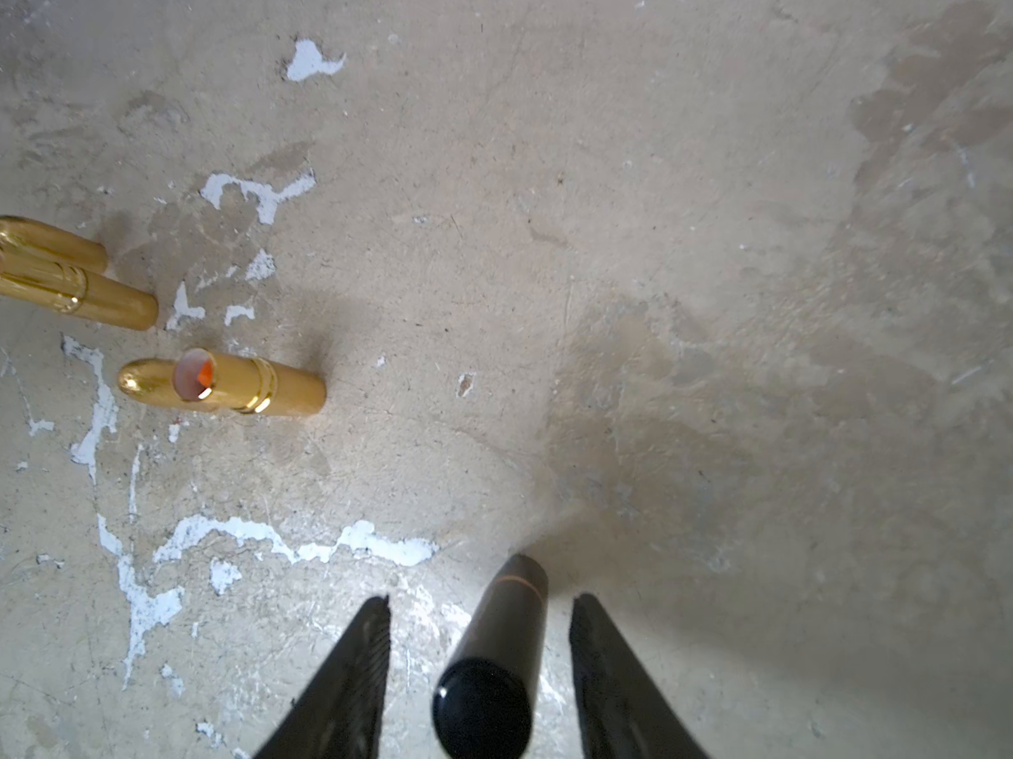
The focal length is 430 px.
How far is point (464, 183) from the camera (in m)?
0.184
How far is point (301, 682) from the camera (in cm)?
17.0
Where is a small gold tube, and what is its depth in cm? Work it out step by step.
Location: (11, 273)
Endpoints: (57, 311), (71, 265)
Size in pixels = sqrt((71 - 57)^2 + (311 - 265)^2) = 48 px
Actual size: about 1.8 cm
Depth = focal length * actual size / size in pixels = 430 * 1.8 / 48 = 16.1 cm
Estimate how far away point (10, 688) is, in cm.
19.8
